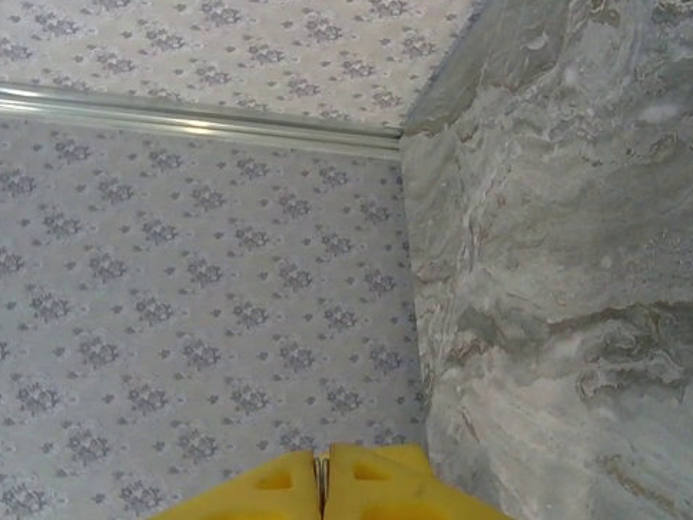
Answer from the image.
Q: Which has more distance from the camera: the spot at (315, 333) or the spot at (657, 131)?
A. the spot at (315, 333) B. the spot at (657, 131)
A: A
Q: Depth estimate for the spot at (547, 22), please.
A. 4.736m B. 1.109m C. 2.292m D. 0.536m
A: D
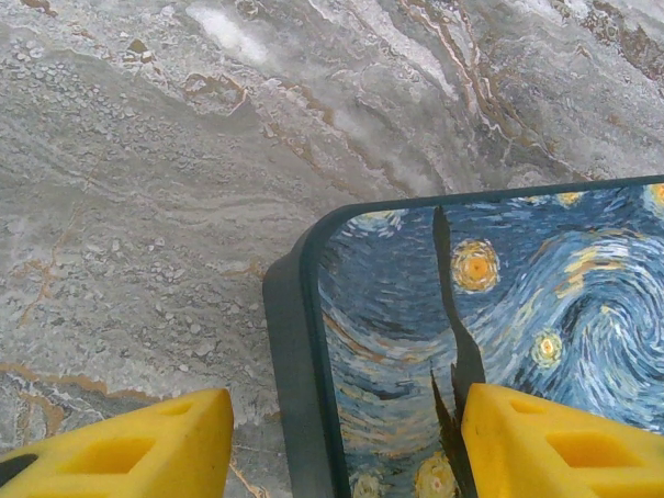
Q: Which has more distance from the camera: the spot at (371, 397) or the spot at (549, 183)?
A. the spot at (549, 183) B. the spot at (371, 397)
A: A
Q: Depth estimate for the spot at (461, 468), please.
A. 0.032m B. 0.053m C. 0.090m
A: C
